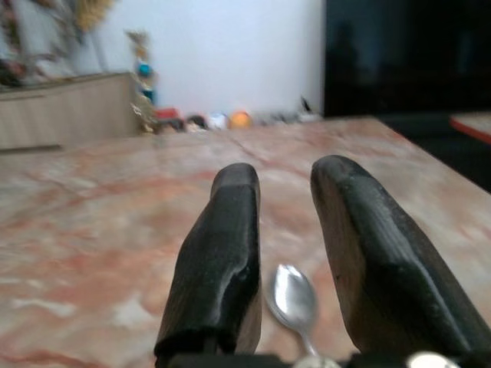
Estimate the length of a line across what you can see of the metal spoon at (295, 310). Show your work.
True span ≈ 4.0 cm
Edge pixels: (270, 310), (317, 310)
Span in pixels = 317 − 270 = 47 px
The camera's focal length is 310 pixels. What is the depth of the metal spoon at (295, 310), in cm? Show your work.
Depth = focal length × true span ÷ span in pixels = 310 × 4.0 ÷ 47 = 26.4 cm
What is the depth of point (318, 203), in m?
0.10
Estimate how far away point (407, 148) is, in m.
0.63
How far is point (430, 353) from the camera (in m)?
0.06
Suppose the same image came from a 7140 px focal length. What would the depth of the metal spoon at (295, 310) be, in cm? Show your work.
Depth = focal length × true span ÷ span in pixels = 7140 × 4.0 ÷ 47 = 607.7 cm
